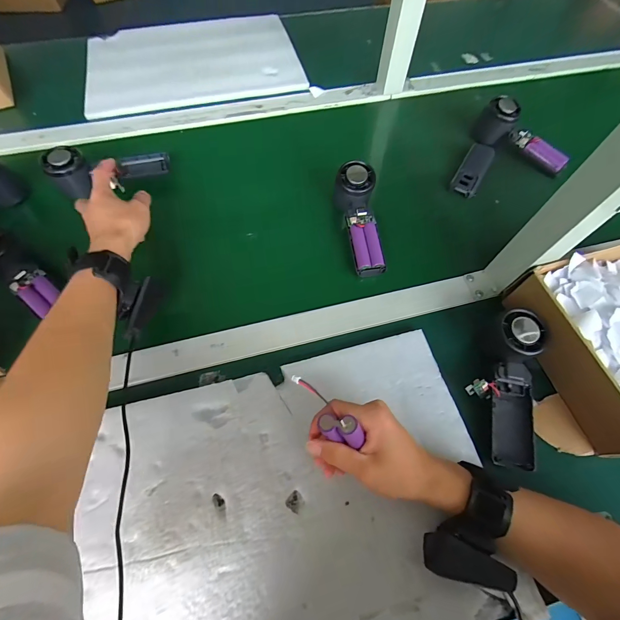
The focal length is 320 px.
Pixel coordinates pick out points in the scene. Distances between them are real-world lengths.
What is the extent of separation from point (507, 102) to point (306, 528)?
66.4 centimetres

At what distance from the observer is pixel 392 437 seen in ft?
0.911

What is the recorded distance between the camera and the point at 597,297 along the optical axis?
1.152 feet

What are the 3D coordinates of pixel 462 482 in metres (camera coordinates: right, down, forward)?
(0.132, 0.149, 0.278)

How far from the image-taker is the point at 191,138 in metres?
0.582

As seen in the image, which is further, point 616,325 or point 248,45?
point 248,45

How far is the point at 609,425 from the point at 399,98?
63.3 cm

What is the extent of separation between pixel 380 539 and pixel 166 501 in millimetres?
210

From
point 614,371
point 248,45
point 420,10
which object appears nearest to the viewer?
point 614,371

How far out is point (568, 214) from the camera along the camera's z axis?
1.013ft

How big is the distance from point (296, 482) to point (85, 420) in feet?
0.652

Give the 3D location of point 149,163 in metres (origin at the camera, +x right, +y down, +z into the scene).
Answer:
(-0.248, -0.225, 0.494)

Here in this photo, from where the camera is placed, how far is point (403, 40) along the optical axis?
53.4cm

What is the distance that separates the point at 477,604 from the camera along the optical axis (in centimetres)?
28.9

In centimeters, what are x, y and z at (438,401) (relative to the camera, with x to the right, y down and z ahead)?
(14.3, 10.2, 35.8)

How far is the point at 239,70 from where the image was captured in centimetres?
66.0

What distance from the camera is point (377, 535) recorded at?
1.016ft

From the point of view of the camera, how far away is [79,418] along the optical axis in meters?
0.250

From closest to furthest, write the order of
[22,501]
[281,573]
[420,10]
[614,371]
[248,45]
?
[22,501]
[281,573]
[614,371]
[420,10]
[248,45]

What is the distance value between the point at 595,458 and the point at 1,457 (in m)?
0.521

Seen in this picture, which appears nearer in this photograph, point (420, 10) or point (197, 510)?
point (197, 510)

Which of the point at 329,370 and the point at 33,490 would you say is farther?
the point at 329,370

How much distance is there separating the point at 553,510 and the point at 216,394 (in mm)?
334
